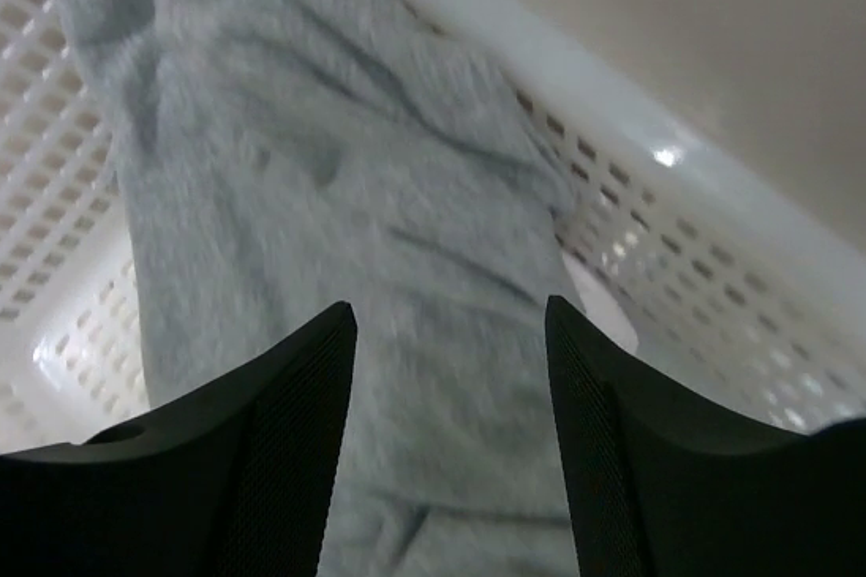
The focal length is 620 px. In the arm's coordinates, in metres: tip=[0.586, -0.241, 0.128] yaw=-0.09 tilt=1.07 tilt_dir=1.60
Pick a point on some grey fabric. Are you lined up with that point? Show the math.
Grey fabric: pixel (256, 195)
Spot straight below the gripper: (486, 321)
Gap right in the picture: about -0.085 m
Gap up in the picture: about 0.048 m
Picture right, in the arm's axes = (cos(yaw), sin(yaw)) = (cos(-0.09), sin(-0.09)) = (0.996, -0.090)
Picture up, in the arm's axes = (-sin(yaw), cos(yaw)) = (0.090, 0.996)
Move = gap right * picture right + gap up * picture up = -0.085 * (0.996, -0.090) + 0.048 * (0.090, 0.996) = (-0.080, 0.055) m
Target = tip + move = (0.586, -0.241) + (-0.080, 0.055) = (0.506, -0.186) m
Length of the move = sqrt((-0.080)^2 + 0.055^2) = 0.097 m
Lined up (within 0.02 m)? 0.097 >= 0.02, so no
